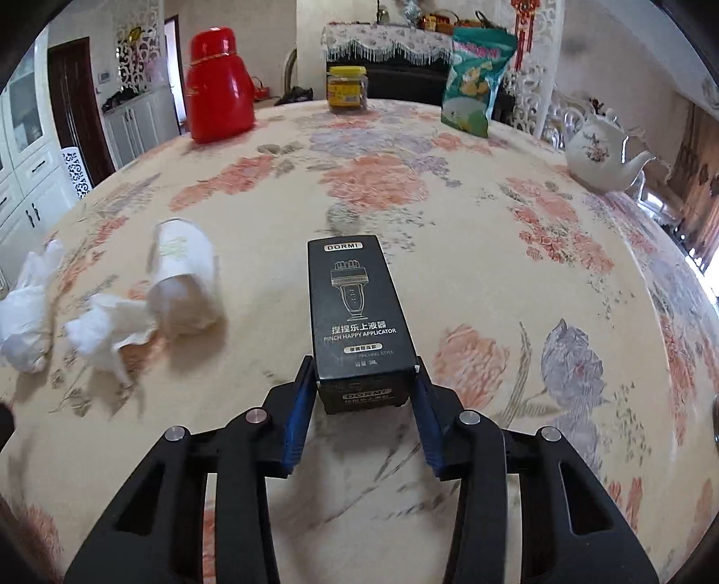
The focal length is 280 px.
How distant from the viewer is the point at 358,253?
13.9 centimetres

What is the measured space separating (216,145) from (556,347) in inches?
21.33

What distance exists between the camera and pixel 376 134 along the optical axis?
39.1cm

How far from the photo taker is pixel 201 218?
0.755 ft

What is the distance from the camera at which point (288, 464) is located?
2.53 inches

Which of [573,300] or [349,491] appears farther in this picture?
[573,300]

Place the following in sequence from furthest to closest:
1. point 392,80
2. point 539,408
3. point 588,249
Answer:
1. point 392,80
2. point 588,249
3. point 539,408

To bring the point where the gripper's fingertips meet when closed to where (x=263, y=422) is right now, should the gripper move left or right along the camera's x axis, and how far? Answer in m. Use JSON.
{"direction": "left", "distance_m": 0.031}

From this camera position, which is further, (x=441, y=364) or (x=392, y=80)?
(x=392, y=80)

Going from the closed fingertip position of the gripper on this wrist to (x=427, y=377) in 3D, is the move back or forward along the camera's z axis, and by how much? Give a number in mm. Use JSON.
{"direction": "back", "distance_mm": 28}

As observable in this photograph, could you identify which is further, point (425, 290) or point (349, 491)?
point (425, 290)

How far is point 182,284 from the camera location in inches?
4.73

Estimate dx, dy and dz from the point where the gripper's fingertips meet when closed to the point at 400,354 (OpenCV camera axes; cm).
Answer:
(1.3, -1.5, -2.8)

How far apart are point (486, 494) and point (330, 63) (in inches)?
92.32

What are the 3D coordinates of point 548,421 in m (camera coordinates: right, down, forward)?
(0.103, 0.069, 0.117)

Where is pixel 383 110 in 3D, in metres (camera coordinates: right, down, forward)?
(0.048, -0.428, 0.530)

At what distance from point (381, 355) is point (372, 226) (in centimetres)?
14.3

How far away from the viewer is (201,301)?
0.131 meters

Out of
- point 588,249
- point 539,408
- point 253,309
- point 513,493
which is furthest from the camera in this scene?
point 588,249

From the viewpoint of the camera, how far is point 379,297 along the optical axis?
120 mm

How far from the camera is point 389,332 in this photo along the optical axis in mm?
108

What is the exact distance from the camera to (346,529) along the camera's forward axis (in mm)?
87

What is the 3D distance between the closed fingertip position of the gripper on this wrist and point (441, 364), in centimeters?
4.4

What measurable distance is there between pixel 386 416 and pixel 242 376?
77 mm

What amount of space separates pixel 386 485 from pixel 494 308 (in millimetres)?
127

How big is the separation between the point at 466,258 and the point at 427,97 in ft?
7.111

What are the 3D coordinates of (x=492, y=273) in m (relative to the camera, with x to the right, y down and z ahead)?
(0.097, -0.017, 0.190)
